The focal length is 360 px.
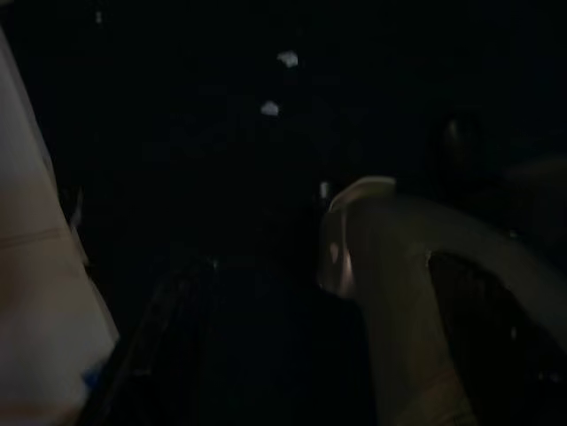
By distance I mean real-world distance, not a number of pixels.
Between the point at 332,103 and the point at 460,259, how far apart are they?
532mm

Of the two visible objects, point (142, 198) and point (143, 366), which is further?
point (142, 198)

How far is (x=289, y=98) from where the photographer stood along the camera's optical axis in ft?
1.928

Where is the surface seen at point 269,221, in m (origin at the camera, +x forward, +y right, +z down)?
(0.606, -0.028, 0.016)

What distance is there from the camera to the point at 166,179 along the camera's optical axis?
594 millimetres

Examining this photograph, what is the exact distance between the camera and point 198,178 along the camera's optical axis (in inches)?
23.44

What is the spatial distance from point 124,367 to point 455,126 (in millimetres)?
627

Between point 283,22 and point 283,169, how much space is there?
232mm

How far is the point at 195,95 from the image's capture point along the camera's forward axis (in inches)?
22.85

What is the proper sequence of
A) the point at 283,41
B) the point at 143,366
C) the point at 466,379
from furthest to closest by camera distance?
the point at 283,41 > the point at 466,379 > the point at 143,366

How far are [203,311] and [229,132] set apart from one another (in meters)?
0.524

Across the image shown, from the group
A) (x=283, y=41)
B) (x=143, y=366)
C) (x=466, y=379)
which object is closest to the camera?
(x=143, y=366)

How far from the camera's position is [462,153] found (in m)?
0.588

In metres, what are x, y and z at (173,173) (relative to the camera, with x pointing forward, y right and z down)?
(0.593, -0.186, -0.063)

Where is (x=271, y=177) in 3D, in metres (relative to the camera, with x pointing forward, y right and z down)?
(0.598, -0.025, -0.056)

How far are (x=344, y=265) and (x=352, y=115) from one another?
344 mm

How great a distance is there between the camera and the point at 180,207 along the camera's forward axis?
59.9cm

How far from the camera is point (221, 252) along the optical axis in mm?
608

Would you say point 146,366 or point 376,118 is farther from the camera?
point 376,118

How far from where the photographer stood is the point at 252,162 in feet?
1.951

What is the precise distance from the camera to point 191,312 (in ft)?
0.276

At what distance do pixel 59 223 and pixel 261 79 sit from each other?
0.400 metres
